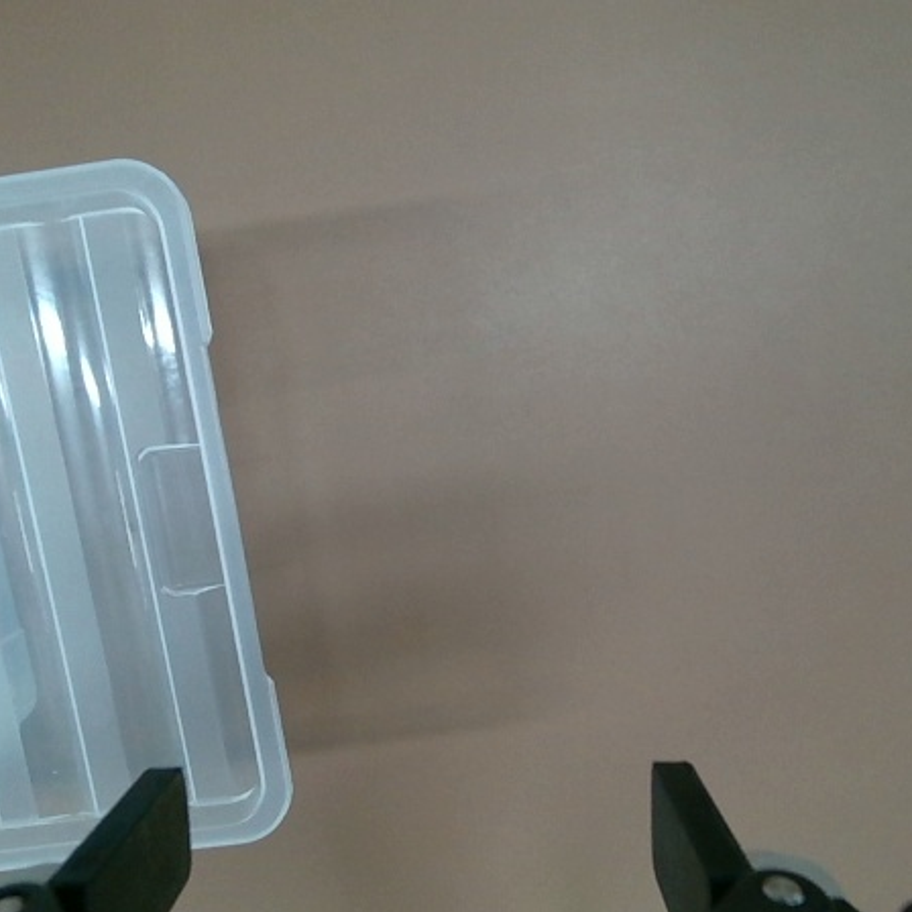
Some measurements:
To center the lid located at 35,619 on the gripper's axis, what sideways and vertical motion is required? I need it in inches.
10.5 in to the left and 2.4 in down
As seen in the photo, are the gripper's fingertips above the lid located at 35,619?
no
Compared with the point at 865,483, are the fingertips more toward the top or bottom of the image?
bottom
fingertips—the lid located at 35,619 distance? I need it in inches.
17.1 in
